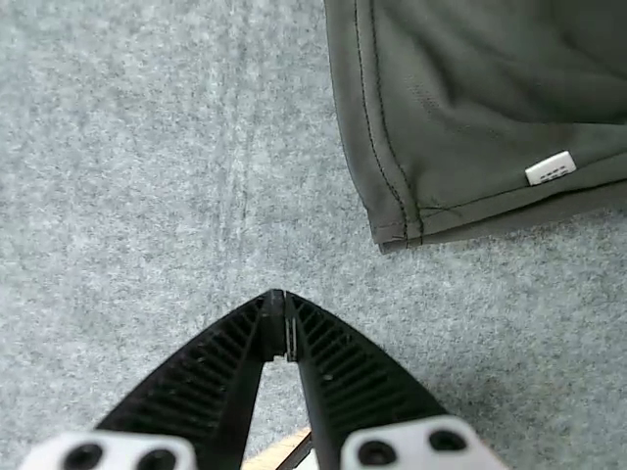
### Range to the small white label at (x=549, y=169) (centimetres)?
19.1 cm

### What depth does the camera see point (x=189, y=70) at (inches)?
7.4 in

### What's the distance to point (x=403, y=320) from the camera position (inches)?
8.3 in

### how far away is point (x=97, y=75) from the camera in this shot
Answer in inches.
7.5 in

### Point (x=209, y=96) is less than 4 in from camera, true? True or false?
false

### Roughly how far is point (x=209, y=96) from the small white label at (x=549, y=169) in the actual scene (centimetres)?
14.8 cm

